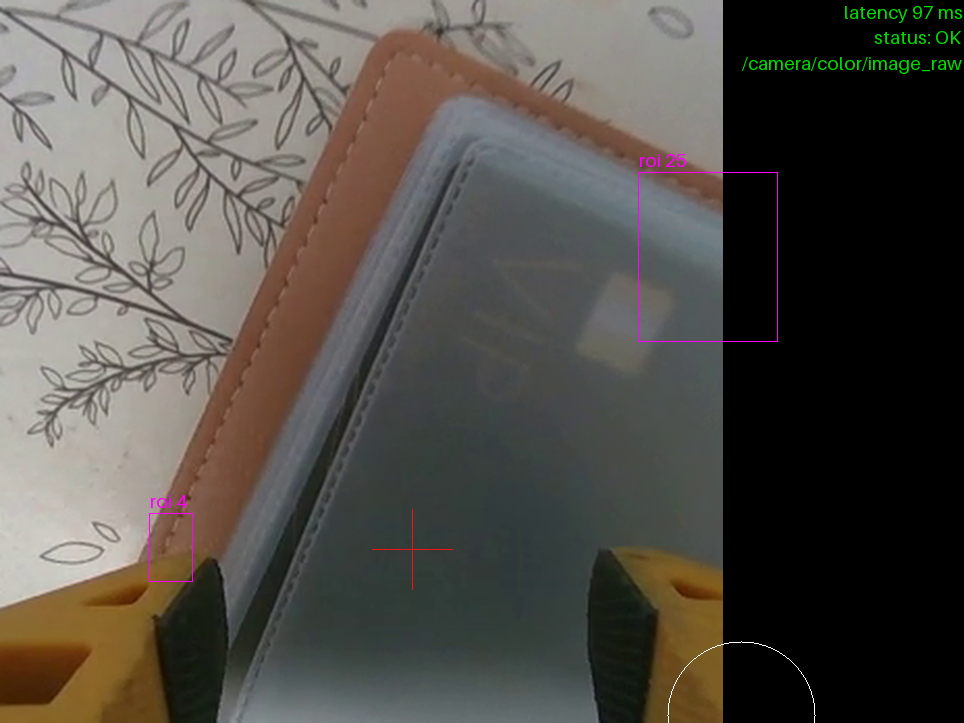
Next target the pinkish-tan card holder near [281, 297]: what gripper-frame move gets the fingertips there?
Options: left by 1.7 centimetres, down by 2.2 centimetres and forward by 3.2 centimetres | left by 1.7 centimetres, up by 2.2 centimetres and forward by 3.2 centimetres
left by 1.7 centimetres, up by 2.2 centimetres and forward by 3.2 centimetres
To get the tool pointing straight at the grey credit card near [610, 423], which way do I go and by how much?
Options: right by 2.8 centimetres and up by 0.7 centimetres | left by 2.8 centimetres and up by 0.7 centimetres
right by 2.8 centimetres and up by 0.7 centimetres
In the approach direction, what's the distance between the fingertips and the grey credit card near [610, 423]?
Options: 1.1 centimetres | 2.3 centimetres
2.3 centimetres
